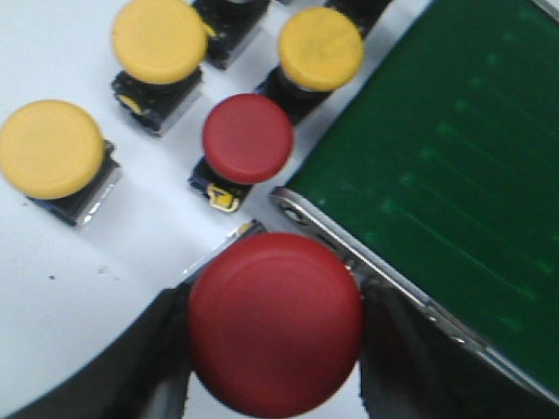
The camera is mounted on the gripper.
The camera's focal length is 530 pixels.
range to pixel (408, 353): 3.7 in
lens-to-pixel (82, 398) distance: 2.9 in
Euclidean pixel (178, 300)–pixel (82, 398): 1.7 in
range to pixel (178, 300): 4.6 in
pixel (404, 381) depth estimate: 3.7 in
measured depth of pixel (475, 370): 3.3 in
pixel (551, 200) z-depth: 9.8 in
